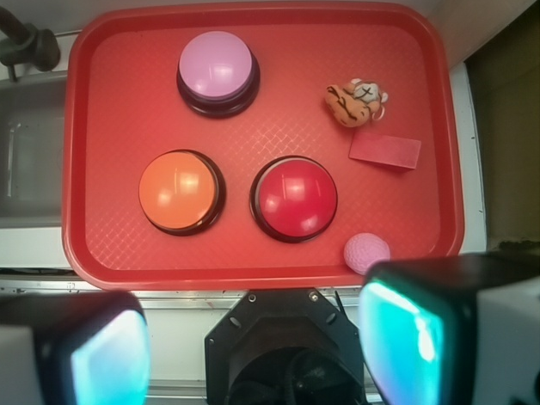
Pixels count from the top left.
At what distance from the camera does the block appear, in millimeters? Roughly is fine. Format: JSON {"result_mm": 308}
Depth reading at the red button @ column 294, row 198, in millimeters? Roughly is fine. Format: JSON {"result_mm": 271}
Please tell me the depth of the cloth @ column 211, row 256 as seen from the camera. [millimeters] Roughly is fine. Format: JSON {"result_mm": null}
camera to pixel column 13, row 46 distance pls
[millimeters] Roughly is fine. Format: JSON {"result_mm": 284}
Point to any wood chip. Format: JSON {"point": null}
